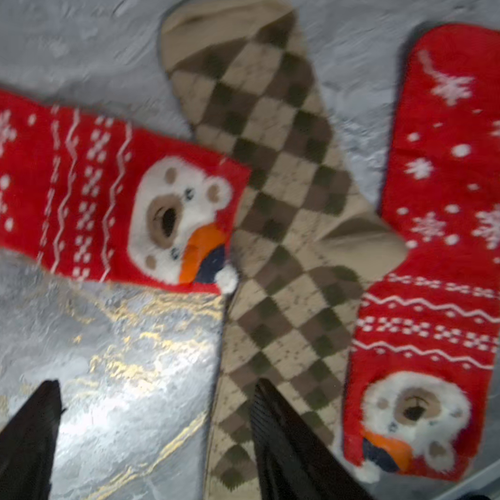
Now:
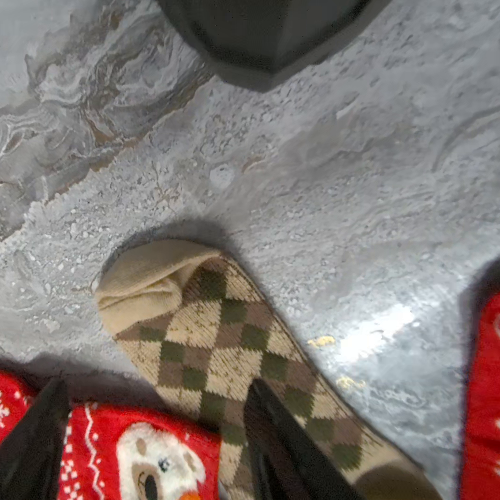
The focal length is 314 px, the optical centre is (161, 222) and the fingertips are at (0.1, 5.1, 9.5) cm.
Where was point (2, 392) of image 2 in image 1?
[11, 111]
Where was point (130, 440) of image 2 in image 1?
[160, 170]
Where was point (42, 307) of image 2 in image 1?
[51, 29]
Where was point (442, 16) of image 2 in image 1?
out of view
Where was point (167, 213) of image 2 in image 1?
out of view
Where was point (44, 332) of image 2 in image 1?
[47, 56]
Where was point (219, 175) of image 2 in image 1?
out of view
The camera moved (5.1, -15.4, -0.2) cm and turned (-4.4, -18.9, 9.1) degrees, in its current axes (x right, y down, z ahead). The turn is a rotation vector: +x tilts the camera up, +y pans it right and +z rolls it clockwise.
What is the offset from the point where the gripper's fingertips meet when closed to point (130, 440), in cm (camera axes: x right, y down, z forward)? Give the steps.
Same point in image 1: (160, 170)
Lens distortion: small
With the camera's turn undone = (160, 170) rotated by (4.4, 18.9, -9.1) degrees = (257, 134)
Parallax in y = 134 − 440 = -306 px
Pixels from centre = 134 − 222 = -88 px
Depth = (focal length × move down − pixels from centre × move ahead) ÷ parallax = (314 × (-15.4) − (-88) × (-0.2)) ÷ (-306) = (-4835.6 − 17.6) ÷ (-306) = -4853.2 ÷ (-306) = 15.9 cm
Right of the camera ≈ -1.5 cm
Down from the camera ≈ 10.3 cm
Offset = (right, down, depth) − fingertips = (-1.5, 10.3, 15.9) − (0.1, 5.1, 9.5) = (-1.6, 5.2, 6.4) cm
Would the fingertips close on that exact spot? no
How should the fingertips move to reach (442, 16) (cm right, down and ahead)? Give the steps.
Same point in image 1: out of view, so can't triangulate
Depth by eye ≈ 11.1 cm
Right of the camera ≈ 10.0 cm
Down from the camera ≈ -6.8 cm
Offset = (right, down, depth) − fingertips = (10.0, -6.8, 11.1) − (0.1, 5.1, 9.5) = (9.9, -11.9, 1.6) cm
Would the fingertips close on that exact spot? no
